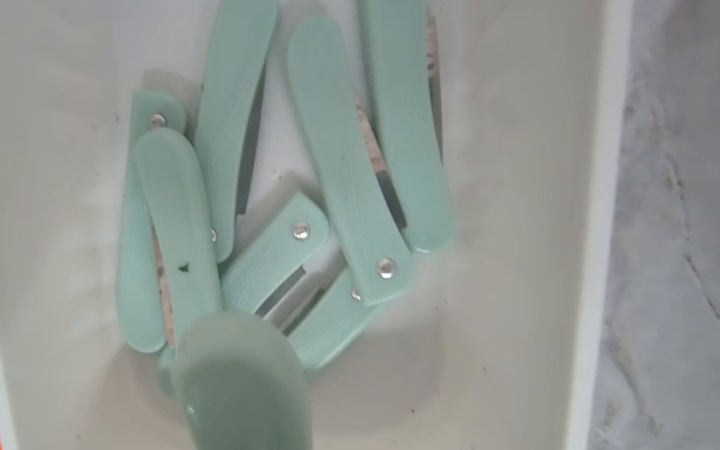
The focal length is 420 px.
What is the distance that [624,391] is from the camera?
185mm

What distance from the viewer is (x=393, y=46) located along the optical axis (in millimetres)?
155

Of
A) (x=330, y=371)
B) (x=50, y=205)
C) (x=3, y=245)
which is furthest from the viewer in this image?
(x=330, y=371)

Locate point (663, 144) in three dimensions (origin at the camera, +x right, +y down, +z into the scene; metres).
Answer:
(0.100, -0.024, 0.177)

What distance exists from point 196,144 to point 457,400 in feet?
0.458

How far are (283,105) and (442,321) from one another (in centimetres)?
9.9

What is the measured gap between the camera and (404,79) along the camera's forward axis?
157 mm

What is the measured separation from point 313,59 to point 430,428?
14.2cm

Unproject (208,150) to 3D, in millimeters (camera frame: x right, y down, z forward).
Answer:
(-56, -25, 147)

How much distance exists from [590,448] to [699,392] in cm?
4.2

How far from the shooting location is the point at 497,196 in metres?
0.172

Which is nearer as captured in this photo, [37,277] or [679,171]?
[37,277]

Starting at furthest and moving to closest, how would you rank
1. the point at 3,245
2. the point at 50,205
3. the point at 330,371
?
1. the point at 330,371
2. the point at 50,205
3. the point at 3,245

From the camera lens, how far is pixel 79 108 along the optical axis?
0.146 m

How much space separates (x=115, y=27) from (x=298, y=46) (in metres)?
0.069

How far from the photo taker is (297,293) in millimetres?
166

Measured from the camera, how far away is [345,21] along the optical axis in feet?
0.502

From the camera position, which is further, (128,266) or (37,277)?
(128,266)

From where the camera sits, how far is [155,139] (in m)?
0.144

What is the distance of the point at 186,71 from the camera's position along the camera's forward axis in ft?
0.496

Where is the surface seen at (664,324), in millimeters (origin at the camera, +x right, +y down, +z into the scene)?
(108, 36, 184)

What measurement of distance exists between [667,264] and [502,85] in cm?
8.6

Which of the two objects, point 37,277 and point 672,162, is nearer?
point 37,277
